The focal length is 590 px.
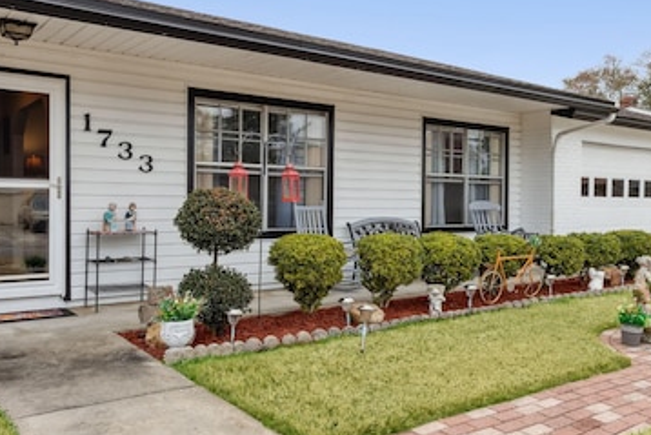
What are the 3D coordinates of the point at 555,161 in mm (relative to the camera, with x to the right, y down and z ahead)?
(3823, -936, 9638)

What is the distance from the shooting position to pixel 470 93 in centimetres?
809

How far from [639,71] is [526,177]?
27.7 meters

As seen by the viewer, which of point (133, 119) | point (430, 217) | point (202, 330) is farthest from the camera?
point (430, 217)

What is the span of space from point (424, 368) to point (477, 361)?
0.48m

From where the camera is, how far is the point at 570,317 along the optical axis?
6019mm

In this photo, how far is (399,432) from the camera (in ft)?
10.5

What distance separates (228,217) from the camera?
505cm

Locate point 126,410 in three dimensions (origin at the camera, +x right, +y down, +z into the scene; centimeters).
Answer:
(-114, 110, 339)

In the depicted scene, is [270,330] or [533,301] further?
[533,301]

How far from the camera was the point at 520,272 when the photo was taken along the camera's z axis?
6.90 meters

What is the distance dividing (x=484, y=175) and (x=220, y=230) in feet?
19.5

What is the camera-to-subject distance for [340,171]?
26.1ft

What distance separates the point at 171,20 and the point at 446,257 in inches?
142

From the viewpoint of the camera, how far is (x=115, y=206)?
6.32 meters

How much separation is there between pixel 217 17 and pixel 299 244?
267 cm

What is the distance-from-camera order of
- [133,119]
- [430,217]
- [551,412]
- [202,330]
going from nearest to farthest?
1. [551,412]
2. [202,330]
3. [133,119]
4. [430,217]

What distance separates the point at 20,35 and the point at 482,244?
5152mm

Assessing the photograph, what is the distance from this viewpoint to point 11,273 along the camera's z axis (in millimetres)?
5867

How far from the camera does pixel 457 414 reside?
3477 mm

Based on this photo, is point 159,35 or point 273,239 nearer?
point 159,35

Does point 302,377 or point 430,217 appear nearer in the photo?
point 302,377

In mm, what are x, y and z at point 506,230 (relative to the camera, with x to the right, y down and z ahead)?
(3025, 212, 9716)
